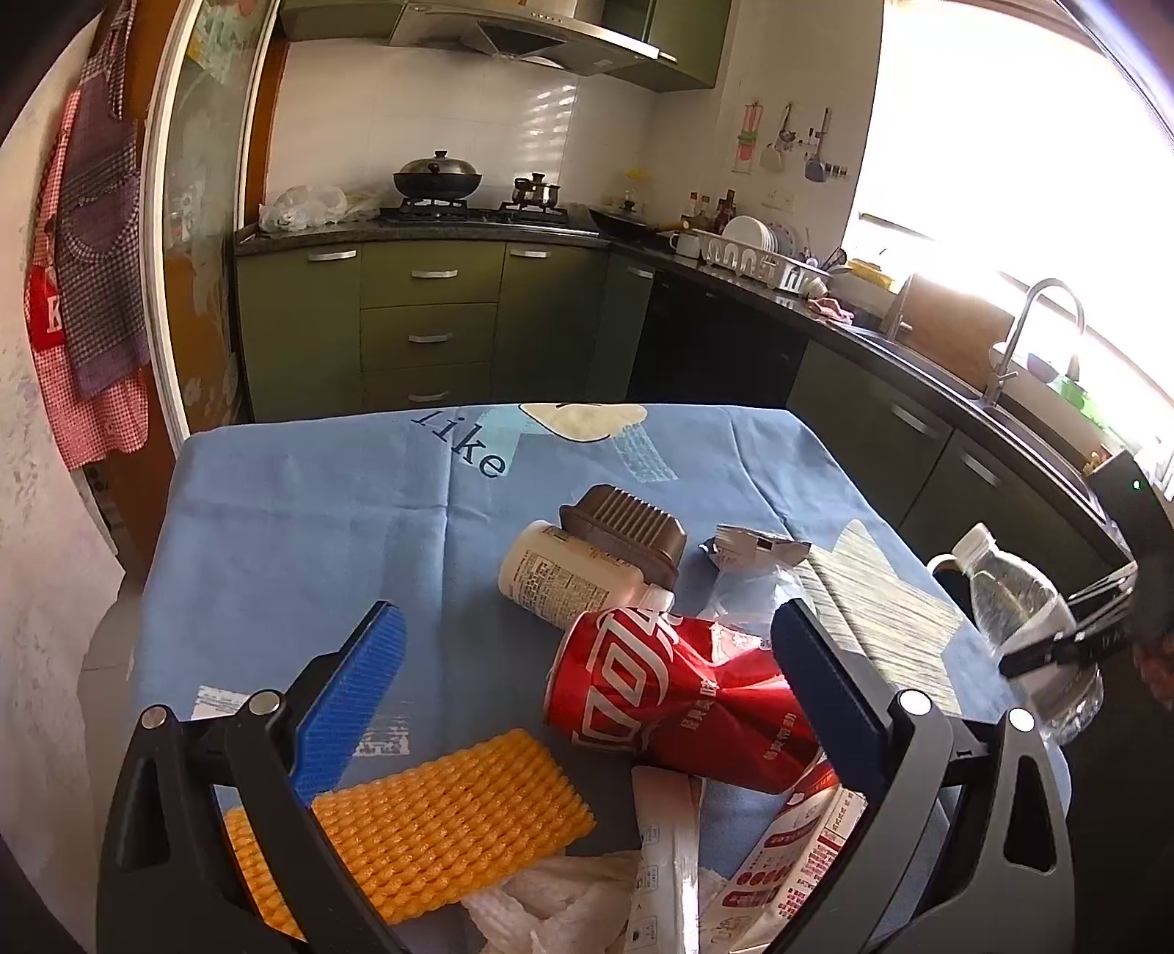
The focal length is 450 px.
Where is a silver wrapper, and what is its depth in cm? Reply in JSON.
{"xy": [748, 547], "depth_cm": 24.6}
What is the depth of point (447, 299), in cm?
131.7
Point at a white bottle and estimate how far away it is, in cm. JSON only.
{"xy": [565, 580], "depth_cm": 21.4}
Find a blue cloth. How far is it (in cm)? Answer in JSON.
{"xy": [293, 529], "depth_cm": 24.3}
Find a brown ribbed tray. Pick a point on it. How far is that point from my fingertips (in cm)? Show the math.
Where the fingertips would meet: at (581, 602), depth ≈ 13.1 cm
Brown ribbed tray: at (624, 525), depth ≈ 22.1 cm
Ahead = object depth − fingertip depth = 22.1 − 13.1 = 9.0 cm
Right of the fingertips ≈ 2.1 cm
Down from the fingertips ≈ -1.4 cm
Straight-line distance = √(ahead² + right² + down²) = √(9.0² + 2.1² + (-1.4)²) = 9.3 cm
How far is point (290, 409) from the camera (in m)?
1.244
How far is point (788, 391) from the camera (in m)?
0.986
